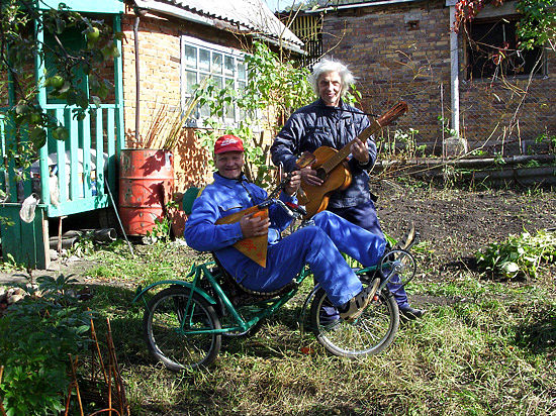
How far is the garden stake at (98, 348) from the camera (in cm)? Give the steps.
Opposite edges: (90, 320), (106, 383)
Actual size ~ 28.4 cm
Size in the image = sqrt((106 - 90)**2 + (383 - 320)**2) = 65 px
Focal length ~ 590 px
Depth = focal length * actual size / size in the image = 590 * 28.4 / 65 = 257.8 cm
